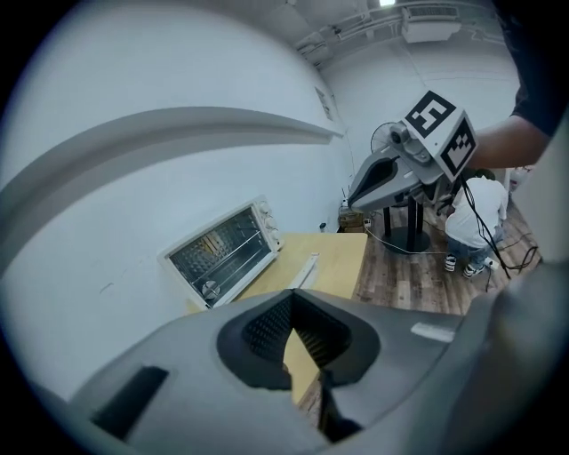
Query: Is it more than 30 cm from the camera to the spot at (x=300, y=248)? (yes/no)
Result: yes
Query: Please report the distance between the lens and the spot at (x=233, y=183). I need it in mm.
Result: About 708 mm.
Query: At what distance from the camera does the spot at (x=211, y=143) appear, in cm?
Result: The depth is 59.3 cm.
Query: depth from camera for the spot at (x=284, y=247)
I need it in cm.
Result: 63.0 cm from the camera.
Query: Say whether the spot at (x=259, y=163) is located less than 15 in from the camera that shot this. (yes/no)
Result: no
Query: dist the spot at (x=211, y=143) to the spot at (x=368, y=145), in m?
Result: Estimated: 2.632 m.
